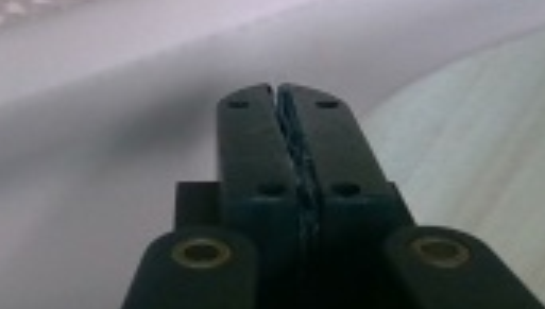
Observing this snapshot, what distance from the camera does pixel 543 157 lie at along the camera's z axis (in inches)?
8.83

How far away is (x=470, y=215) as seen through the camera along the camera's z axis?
222 millimetres

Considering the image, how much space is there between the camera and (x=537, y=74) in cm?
22.2

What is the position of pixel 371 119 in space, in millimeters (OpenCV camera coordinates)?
(30, -11, 215)

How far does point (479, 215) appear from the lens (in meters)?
0.222

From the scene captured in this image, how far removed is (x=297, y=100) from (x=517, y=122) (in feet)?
0.403

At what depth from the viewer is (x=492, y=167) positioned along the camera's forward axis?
0.728ft

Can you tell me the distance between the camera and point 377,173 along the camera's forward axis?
0.092m

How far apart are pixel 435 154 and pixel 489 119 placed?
2.1 centimetres

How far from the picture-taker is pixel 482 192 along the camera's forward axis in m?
0.222

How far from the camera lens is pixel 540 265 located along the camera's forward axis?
0.226 m

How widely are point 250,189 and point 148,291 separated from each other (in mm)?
21

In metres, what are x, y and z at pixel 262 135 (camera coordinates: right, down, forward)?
(-0.002, -0.003, 0.103)

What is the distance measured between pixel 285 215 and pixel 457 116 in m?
0.146

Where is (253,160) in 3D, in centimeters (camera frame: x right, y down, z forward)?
(-0.3, 0.1, 9.5)

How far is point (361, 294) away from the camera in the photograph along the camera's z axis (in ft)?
0.289

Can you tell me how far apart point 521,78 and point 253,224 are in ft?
0.528
